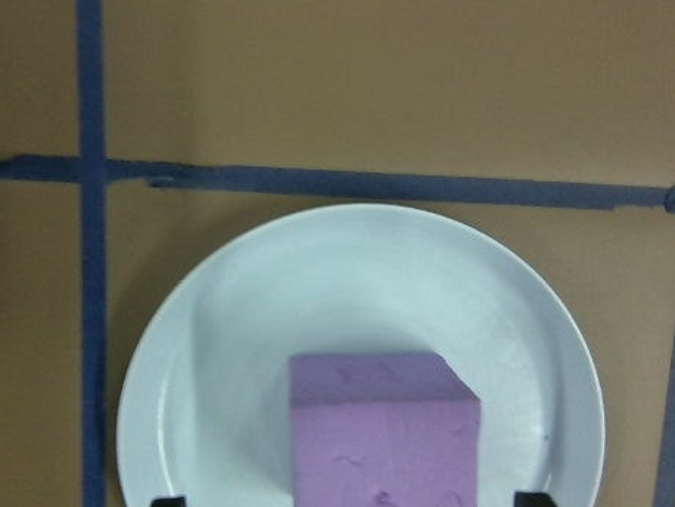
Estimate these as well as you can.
Point (x=170, y=352) is how far from the camera? Roughly is fine. Tell me briefly.
=> From where the picture was taken, point (x=170, y=352) is about 26 centimeters away.
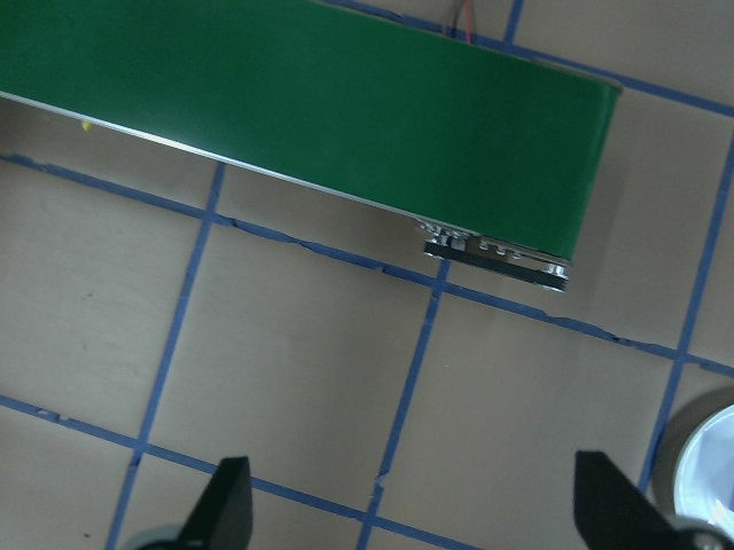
Point (x=45, y=125) is how far from the camera? Roughly is fine. Tell me briefly.
=> From where the picture was taken, point (x=45, y=125) is about 54 centimeters away.
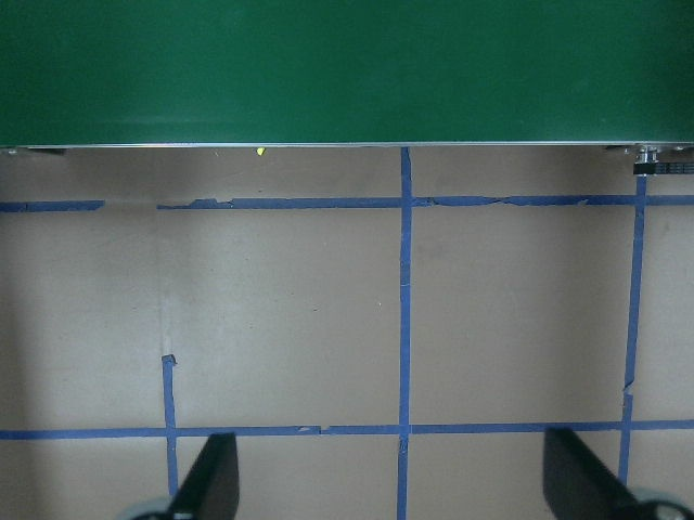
Point (x=280, y=290) is how far from the camera? Roughly is fine. Tell me briefly.
=> From where the picture was taken, point (x=280, y=290) is about 52 centimeters away.
